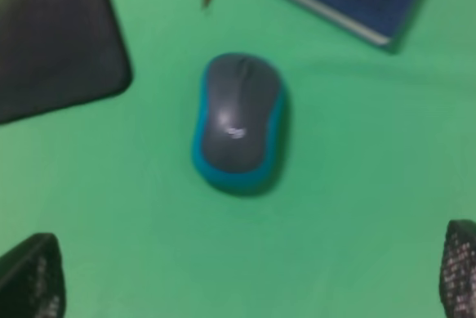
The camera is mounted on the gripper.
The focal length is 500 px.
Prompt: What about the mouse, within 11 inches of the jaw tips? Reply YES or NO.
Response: YES.

